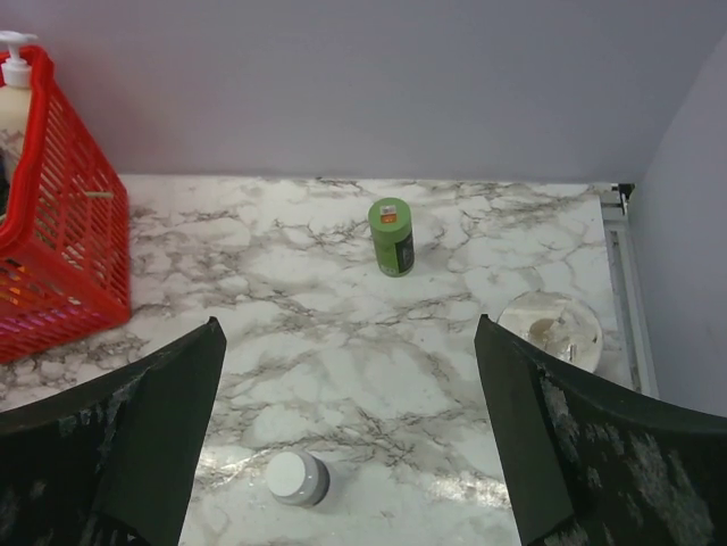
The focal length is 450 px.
Query: I'm wondering how far the surface at x=275, y=407 is from the surface at x=414, y=25.
Result: 453 mm
Query: Is the surface at x=645, y=418 farther from the camera than the surface at x=483, y=211, or is it the other way around?
Result: the surface at x=483, y=211
Query: Please determine how far apart the surface at x=425, y=176 and the surface at x=483, y=211 are.
Result: 104 mm
Query: The surface at x=526, y=365 to the surface at x=645, y=418, how far?
Result: 34 mm
Query: Let me know the depth of the surface at x=526, y=365.
Result: 104 mm
Query: Where along the depth axis is the surface at x=414, y=25, counting from the camera?
Result: 467 mm
